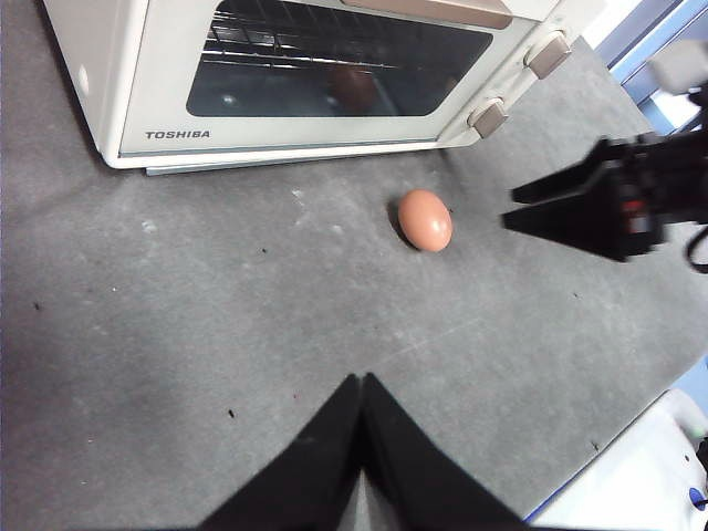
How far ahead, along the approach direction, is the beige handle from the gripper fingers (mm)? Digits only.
231

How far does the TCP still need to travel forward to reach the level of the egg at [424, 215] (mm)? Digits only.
319

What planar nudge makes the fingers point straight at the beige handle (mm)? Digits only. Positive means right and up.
[+73, +104]

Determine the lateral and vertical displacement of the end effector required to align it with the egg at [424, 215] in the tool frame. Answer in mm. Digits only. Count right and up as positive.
[+53, -40]

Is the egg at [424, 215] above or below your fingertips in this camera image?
above

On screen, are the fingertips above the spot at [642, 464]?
yes

